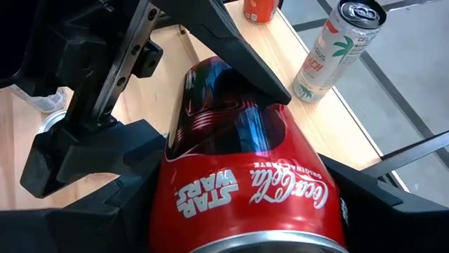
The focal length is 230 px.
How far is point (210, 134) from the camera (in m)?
0.07
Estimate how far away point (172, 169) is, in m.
0.07
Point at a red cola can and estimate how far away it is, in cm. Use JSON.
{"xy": [247, 197], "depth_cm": 5.6}
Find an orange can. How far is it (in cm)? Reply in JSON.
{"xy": [257, 13], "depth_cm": 43.1}
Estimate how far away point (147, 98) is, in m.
0.42
